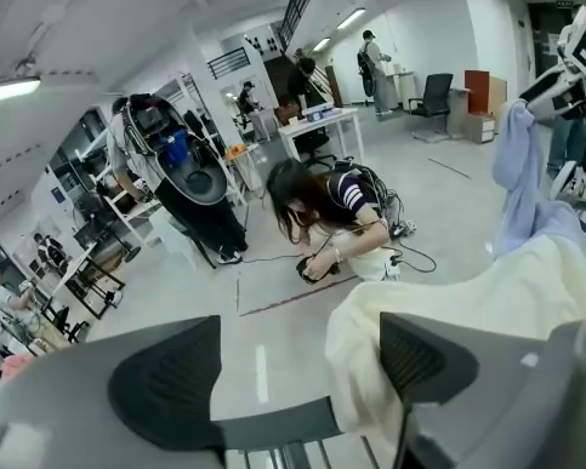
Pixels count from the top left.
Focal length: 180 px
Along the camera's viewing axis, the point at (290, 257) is 1.47 metres out.
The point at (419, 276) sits 0.93 metres from the camera.
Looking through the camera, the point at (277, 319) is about 1.10 metres away.
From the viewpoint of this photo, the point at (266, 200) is 2.43 metres away.
